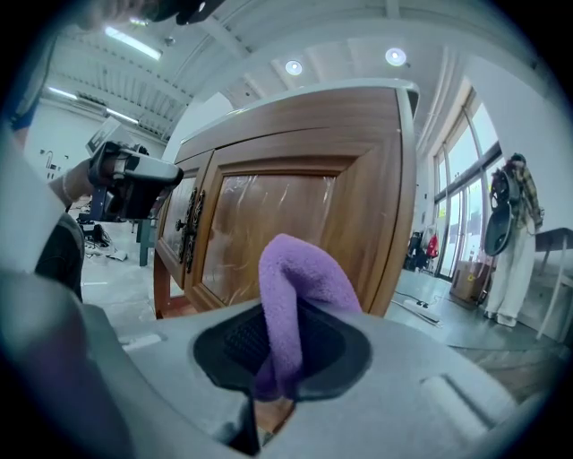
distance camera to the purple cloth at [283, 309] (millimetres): 75
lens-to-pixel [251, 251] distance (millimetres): 150
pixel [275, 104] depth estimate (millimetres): 159
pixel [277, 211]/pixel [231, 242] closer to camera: pixel [277, 211]
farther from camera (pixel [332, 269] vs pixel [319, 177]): pixel [319, 177]
